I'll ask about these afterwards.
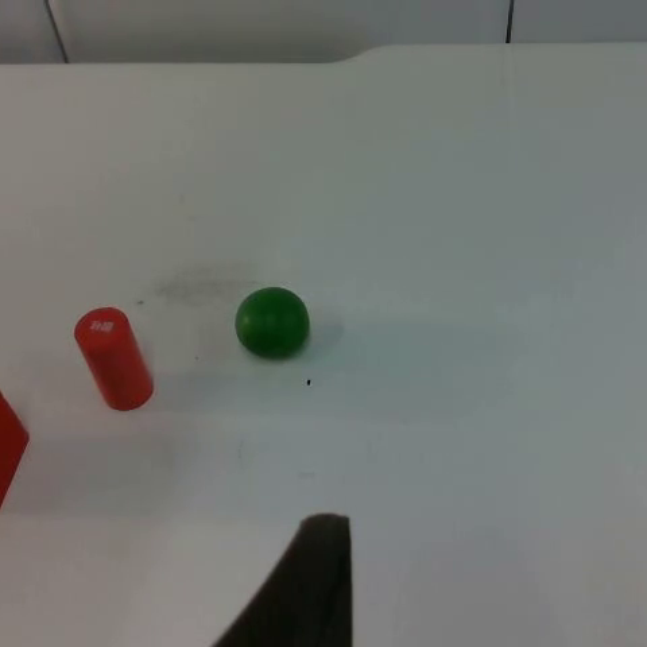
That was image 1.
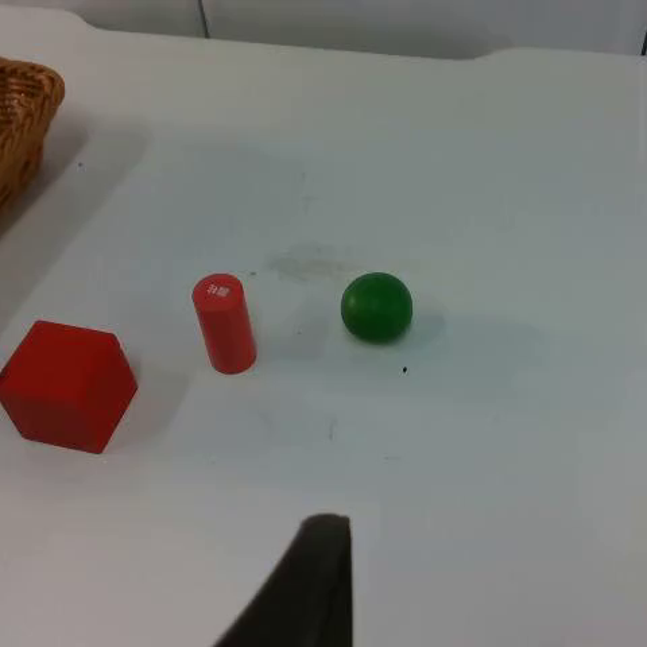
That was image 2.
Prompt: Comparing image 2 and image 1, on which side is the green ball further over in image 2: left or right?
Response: Right

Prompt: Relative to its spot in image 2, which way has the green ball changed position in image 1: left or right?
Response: Left

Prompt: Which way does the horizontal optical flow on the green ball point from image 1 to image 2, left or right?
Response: Right

